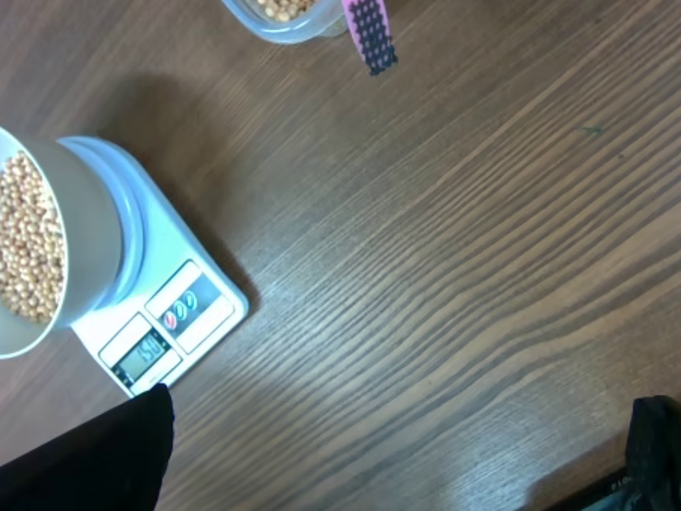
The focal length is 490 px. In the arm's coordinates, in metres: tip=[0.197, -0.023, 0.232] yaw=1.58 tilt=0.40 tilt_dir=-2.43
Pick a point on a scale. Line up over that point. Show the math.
Scale: pixel (175, 305)
Spot straight below the gripper: (505, 247)
Offset right in the image ≈ -0.259 m
Offset up in the image ≈ -0.057 m
Image right, in the arm's axes = (cos(yaw), sin(yaw)) = (cos(1.58), sin(1.58)) = (-0.009, 1.000)
Image up, in the arm's axes = (-sin(yaw), cos(yaw)) = (-1.000, -0.009)
Move = offset right × image right + offset up × image up = -0.259 × (-0.009, 1.000) + (-0.057) × (-1.000, -0.009) = (0.059, -0.258) m
Goal = tip + move = (0.197, -0.023) + (0.059, -0.258) = (0.256, -0.281) m
Distance to move = √(0.059² + (-0.258)²) = 0.265 m
Lined up before moving (within 0.02 m)? 0.265 ≥ 0.02, so no
